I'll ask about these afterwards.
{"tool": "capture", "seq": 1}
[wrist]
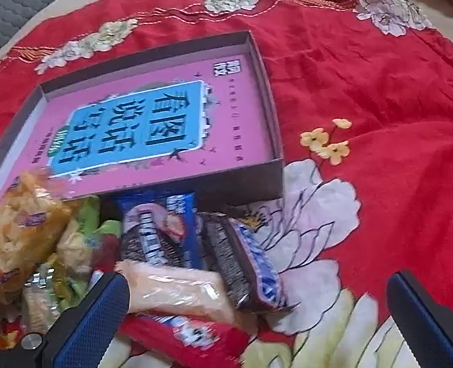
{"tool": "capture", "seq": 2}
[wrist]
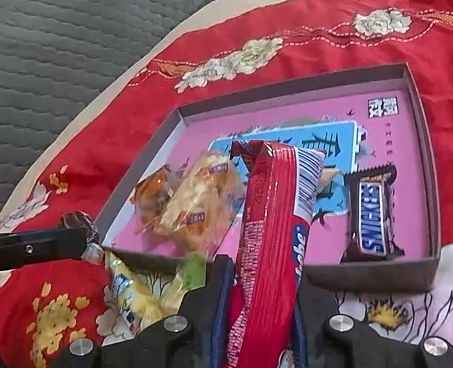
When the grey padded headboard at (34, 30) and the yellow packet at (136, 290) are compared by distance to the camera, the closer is the yellow packet.
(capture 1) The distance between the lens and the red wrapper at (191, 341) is 14.1 centimeters.
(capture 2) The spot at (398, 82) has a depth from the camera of 27.5 centimeters.
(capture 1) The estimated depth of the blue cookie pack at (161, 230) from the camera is 18.6 centimeters.
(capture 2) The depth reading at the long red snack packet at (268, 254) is 9.2 centimeters.
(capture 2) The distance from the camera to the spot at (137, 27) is 91.6 centimeters.
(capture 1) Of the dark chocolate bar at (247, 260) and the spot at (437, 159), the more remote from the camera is the spot at (437, 159).
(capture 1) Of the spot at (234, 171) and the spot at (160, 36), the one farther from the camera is the spot at (160, 36).
